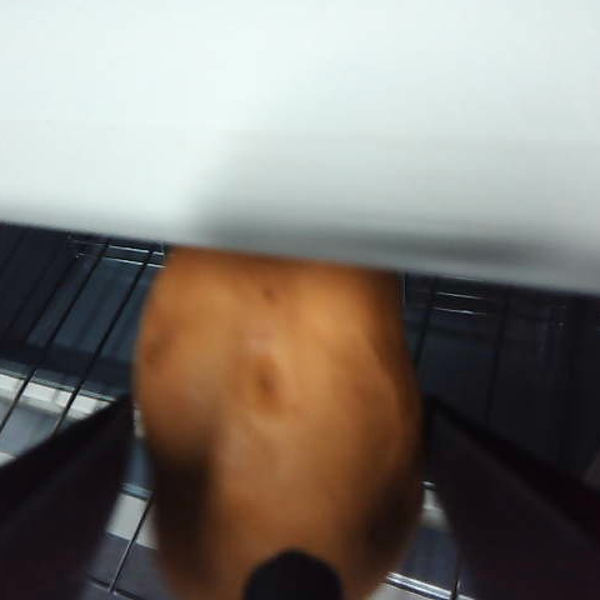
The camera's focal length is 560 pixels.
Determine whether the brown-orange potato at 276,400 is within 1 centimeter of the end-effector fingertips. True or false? False
